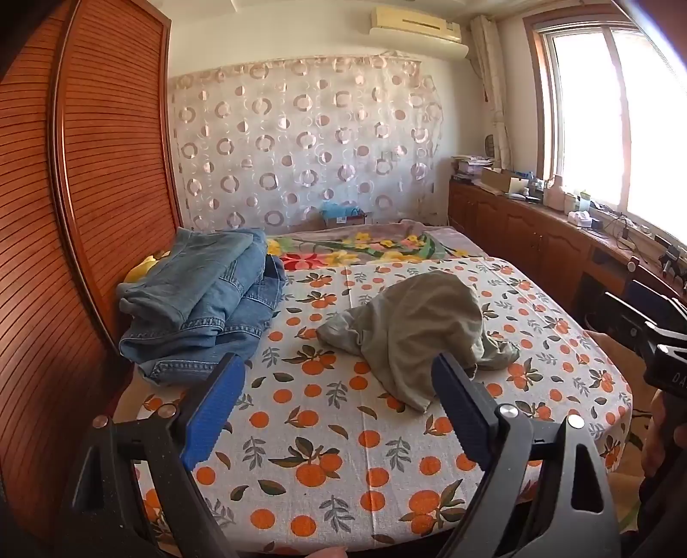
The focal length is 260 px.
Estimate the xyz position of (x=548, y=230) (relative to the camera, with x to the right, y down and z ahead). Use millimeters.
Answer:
(1226, -339, 1150)

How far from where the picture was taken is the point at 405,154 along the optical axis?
6.374ft

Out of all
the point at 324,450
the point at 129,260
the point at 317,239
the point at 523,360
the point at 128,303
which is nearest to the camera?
the point at 324,450

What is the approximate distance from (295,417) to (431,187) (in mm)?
2296

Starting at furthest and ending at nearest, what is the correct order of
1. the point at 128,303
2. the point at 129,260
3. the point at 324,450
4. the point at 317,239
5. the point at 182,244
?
the point at 317,239 > the point at 129,260 > the point at 182,244 > the point at 128,303 > the point at 324,450

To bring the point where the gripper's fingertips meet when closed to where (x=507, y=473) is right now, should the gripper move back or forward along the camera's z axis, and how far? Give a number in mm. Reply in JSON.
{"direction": "back", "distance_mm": 88}

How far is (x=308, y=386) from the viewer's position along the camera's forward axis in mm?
286

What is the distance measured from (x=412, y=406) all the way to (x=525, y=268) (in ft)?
5.358

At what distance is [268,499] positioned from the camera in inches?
6.68

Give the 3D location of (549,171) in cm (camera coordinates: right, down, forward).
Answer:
(162.5, -89.9, 138.4)

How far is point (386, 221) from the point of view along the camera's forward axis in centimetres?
220.7

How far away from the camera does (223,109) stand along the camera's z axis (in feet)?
5.189

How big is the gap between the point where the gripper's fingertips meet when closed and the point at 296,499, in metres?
0.154

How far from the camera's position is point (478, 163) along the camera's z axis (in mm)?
1777

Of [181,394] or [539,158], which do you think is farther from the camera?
[539,158]

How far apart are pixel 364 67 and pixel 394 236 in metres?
1.485

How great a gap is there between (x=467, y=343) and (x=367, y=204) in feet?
6.683

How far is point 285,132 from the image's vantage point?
5.799ft

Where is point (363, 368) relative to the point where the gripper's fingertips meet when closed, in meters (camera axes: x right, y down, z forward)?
(0.032, 0.061, 0.176)

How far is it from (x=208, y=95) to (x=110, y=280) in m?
1.767

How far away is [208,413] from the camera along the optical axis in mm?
75

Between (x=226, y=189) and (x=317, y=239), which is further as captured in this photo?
(x=226, y=189)

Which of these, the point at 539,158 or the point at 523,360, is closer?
the point at 523,360

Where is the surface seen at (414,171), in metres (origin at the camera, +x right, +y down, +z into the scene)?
(0.656, -0.984, 2.019)

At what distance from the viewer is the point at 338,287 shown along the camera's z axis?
470 mm

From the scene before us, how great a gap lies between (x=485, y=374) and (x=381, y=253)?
99.3 centimetres

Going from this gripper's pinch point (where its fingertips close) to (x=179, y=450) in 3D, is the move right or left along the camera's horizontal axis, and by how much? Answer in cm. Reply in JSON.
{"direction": "left", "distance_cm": 4.4}
